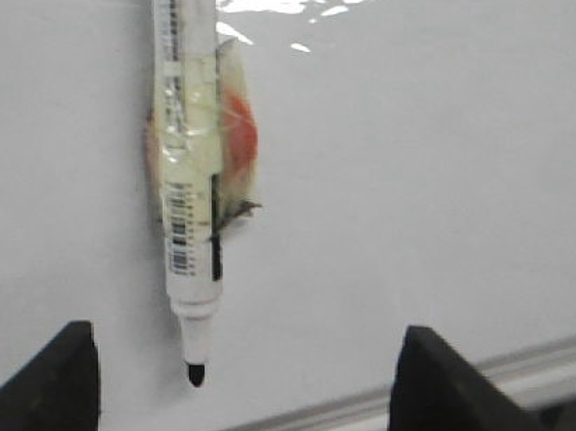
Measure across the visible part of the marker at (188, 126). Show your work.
True size ≈ 1.7 cm
Opposite edges: (153, 128), (220, 125)
Size in pixels = √((220 − 153)² + (128 − 125)²) = 67 px
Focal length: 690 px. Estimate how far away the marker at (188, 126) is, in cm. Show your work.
Depth = focal length × true size ÷ size in pixels = 690 × 1.7 ÷ 67 = 17.5 cm
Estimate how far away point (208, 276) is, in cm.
17.8
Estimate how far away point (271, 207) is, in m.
0.202
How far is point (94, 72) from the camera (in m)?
0.186
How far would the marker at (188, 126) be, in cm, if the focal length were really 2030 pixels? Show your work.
Depth = focal length × true size ÷ size in pixels = 2030 × 1.7 ÷ 67 = 51.5 cm
